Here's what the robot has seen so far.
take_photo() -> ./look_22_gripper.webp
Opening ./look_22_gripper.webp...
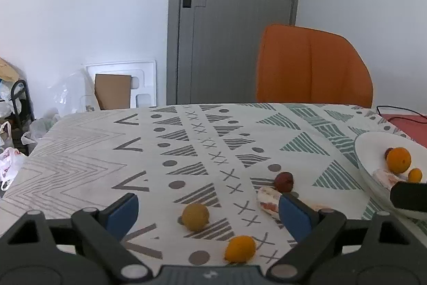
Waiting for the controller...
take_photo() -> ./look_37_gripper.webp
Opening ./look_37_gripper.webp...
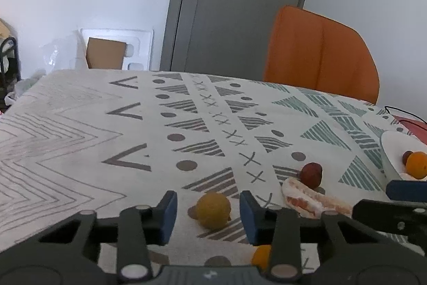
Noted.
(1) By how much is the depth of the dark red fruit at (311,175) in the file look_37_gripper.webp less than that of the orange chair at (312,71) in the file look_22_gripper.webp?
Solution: 56.6 cm
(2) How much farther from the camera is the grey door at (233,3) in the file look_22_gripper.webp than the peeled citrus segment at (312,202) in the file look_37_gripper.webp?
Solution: 129.0 cm
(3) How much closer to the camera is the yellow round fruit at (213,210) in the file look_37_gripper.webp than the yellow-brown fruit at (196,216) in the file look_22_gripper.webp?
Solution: 5.4 cm
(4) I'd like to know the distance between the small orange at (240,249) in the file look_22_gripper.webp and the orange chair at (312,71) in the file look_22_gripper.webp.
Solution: 74.9 cm
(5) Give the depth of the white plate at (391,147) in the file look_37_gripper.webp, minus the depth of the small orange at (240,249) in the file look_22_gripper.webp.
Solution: 10.1 cm
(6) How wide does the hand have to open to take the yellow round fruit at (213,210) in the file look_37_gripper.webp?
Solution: 2.8 cm
